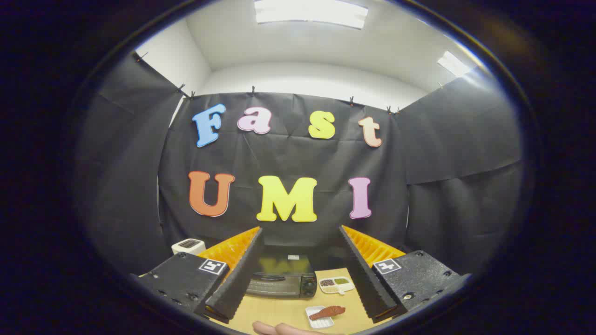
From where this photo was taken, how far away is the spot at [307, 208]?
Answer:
about 85.2 cm
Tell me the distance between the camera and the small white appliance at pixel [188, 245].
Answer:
about 51.1 cm
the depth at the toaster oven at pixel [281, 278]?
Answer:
about 38.6 cm
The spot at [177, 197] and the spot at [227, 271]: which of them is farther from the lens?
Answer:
the spot at [177, 197]
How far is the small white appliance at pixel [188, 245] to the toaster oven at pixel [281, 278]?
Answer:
about 54.9 cm
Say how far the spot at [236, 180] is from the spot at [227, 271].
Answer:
about 83.9 cm
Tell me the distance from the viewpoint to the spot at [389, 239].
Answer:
about 81.6 cm
